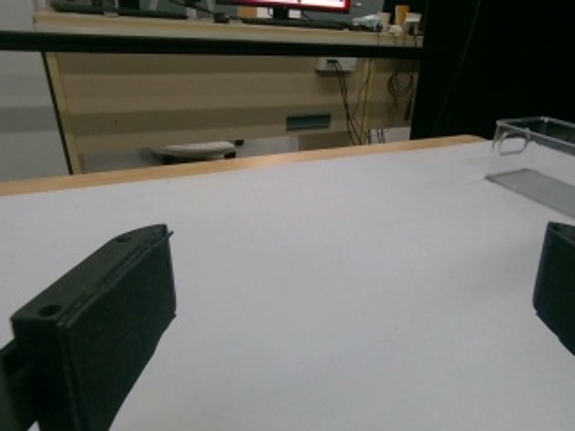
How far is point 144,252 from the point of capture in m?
0.08

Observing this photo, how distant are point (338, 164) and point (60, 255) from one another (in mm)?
329

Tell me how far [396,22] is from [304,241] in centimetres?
194.1

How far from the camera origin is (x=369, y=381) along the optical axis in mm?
204

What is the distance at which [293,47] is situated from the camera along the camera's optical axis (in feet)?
3.85

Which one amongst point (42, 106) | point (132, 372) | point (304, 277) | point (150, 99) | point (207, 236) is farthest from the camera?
point (150, 99)

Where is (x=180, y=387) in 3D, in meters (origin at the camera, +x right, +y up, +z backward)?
(-0.054, -0.087, -0.200)

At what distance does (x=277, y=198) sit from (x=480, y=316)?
225mm

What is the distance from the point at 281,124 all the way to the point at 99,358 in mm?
1604

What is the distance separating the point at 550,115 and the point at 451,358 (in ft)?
4.58

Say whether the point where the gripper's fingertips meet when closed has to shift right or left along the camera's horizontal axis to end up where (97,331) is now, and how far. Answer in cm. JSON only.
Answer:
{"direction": "left", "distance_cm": 4.8}

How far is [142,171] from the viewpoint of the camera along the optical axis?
50.9 cm

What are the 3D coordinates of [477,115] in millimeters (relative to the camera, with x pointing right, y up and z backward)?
(745, 392, -1482)

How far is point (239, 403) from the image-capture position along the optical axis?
0.19 m

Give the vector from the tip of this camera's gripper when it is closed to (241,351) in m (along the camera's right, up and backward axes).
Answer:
(-0.042, -0.069, -0.109)

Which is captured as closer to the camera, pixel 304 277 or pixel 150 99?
pixel 304 277

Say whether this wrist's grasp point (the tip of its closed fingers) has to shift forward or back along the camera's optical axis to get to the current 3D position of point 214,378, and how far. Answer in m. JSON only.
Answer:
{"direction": "forward", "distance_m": 0.092}

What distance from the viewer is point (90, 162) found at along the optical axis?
5.468ft

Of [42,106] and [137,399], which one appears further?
[42,106]

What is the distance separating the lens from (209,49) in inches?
42.54

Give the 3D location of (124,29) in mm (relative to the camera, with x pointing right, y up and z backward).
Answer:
(-502, 578, -1236)

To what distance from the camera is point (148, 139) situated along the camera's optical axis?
4.739ft

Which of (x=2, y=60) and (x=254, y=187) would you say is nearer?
(x=254, y=187)

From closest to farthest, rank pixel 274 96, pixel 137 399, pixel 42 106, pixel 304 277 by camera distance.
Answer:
pixel 137 399, pixel 304 277, pixel 42 106, pixel 274 96

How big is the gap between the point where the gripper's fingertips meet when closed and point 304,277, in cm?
17.7

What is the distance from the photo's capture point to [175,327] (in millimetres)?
237

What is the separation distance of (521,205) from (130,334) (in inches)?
17.63
